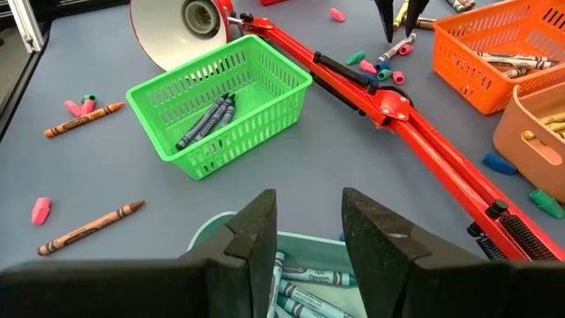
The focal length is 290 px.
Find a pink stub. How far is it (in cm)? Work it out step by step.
Location: (40, 212)
Edges: (41, 198), (41, 224)
Apparent size = 224 - 198 = 26 px
Real size ~ 2.5 cm
Depth = focal length * real size / apparent size = 290 * 2.5 / 26 = 27.9 cm
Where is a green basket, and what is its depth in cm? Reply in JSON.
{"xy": [245, 70], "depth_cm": 34.1}
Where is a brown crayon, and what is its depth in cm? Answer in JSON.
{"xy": [128, 208], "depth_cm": 25.9}
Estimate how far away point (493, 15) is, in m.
0.322
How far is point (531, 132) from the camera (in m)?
0.225
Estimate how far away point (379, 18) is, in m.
0.425
